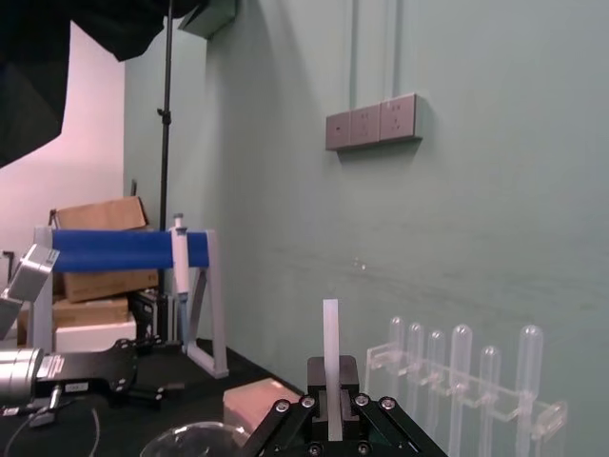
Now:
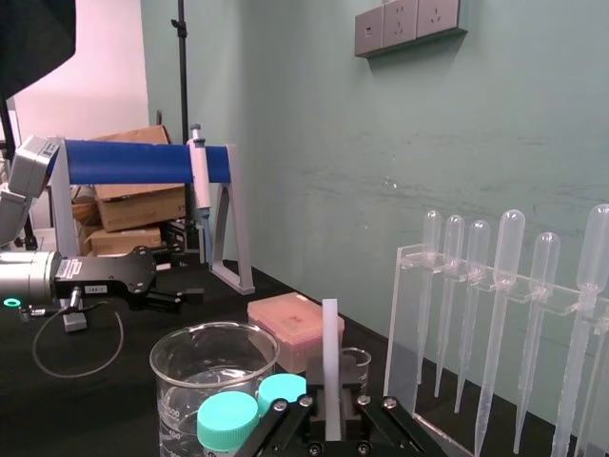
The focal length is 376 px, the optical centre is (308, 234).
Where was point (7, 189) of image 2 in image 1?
[5, 296]
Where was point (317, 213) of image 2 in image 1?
[289, 290]
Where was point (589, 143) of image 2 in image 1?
[528, 240]
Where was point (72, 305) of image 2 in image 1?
[52, 406]
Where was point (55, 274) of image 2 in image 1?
[37, 373]
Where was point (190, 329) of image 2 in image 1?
[174, 431]
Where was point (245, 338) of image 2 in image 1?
[228, 437]
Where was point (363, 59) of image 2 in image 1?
[334, 153]
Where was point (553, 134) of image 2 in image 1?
[499, 230]
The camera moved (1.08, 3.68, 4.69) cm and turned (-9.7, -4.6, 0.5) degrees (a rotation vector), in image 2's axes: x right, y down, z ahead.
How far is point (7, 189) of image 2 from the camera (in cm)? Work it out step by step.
Match in image 1: (5, 296)
Lens distortion: small
With the camera's turn undone = (5, 296) rotated by (9.7, 4.6, -0.5) degrees = (56, 232)
Shift in x = 56 - 7 = 49 px
Pixels from centre = 56 - 308 = -252 px
Depth = (focal length × move right - pixels from centre × move ahead) / shift = (376 × 1.08 - (-252) × 4.69) / 49 = (406.08 - (-1181.88)) / 49 = 1587.96 / 49 = 32.4 cm
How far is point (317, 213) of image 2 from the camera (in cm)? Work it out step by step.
Match in image 1: (289, 290)
Lens distortion: small
With the camera's turn undone = (289, 290) rotated by (9.7, 4.6, -0.5) degrees = (320, 226)
Shift in y = 226 - 213 = 13 px
Pixels from centre = 226 - 234 = -8 px
Depth = (focal length × move down - pixels from centre × move ahead) / shift = (376 × 3.68 - (-8) × 4.69) / 13 = (1383.68 - (-37.52)) / 13 = 1421.2 / 13 = 109.3 cm
